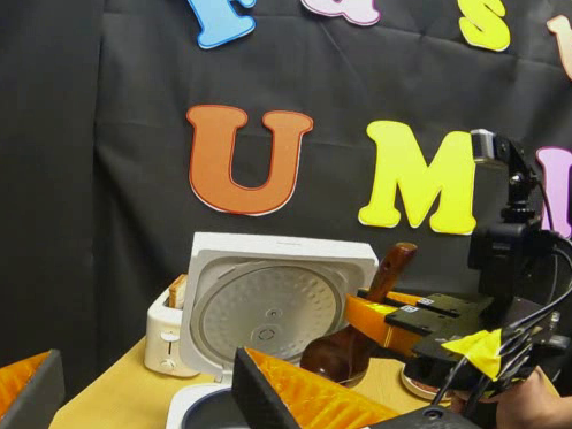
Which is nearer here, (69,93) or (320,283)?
(320,283)

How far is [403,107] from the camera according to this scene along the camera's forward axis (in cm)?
89.5

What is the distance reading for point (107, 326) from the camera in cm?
95.3

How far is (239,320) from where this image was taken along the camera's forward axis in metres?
0.43

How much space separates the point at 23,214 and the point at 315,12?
3.075 ft

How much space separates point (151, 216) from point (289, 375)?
85.3cm

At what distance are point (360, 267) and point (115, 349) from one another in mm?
896

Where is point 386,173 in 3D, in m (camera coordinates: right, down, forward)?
(0.261, -0.113, 0.913)

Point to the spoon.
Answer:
(350, 338)

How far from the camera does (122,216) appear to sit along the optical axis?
90.5 centimetres

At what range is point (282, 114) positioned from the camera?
89.0 centimetres

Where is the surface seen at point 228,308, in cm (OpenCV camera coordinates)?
(-6.3, 12.8, 42.2)

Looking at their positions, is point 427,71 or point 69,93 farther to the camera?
point 427,71

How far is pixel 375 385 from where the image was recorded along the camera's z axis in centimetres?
70.2

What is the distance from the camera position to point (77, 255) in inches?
32.89

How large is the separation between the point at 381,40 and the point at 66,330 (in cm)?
122.9

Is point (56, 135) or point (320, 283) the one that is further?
point (56, 135)

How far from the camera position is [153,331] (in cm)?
62.2
